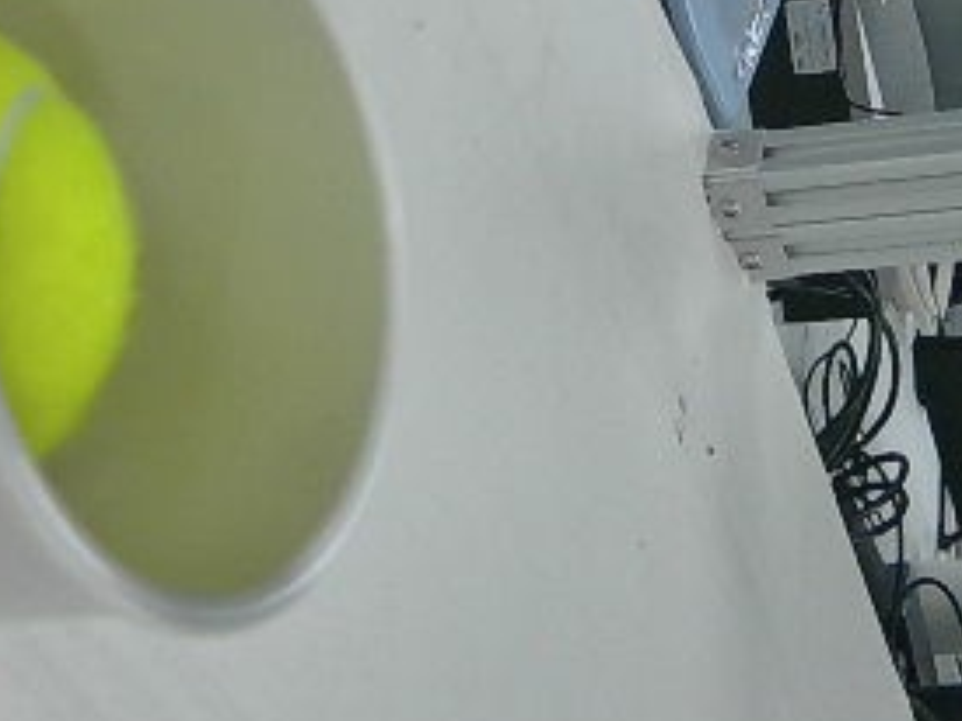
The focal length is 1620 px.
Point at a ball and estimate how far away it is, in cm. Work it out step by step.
Position in the image: (43, 243)
Edges: (25, 55), (80, 422)
Span in pixels = √((80 − 25)² + (422 − 55)²) = 371 px
True span ≈ 5.4 cm
Depth = focal length × true span ÷ span in pixels = 1620 × 5.4 ÷ 371 = 23.6 cm
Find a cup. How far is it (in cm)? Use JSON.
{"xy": [246, 306], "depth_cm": 24.6}
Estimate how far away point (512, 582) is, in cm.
46.8
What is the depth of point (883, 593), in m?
1.07
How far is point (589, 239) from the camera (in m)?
0.56
